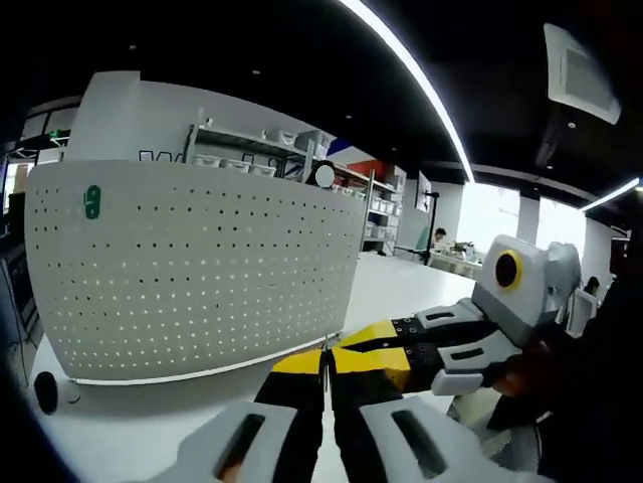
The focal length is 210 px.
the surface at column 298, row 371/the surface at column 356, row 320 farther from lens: surface at column 356, row 320
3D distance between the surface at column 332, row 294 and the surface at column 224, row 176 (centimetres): 35.6
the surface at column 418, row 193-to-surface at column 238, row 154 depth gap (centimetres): 69.7
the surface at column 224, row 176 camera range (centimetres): 27.7
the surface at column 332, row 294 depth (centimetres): 50.7
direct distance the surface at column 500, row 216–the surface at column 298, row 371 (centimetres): 610.3
